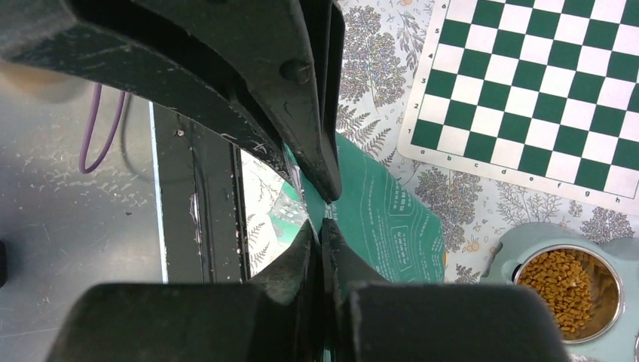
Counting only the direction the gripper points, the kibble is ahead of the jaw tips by 9.2 cm.
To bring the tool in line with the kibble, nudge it right.
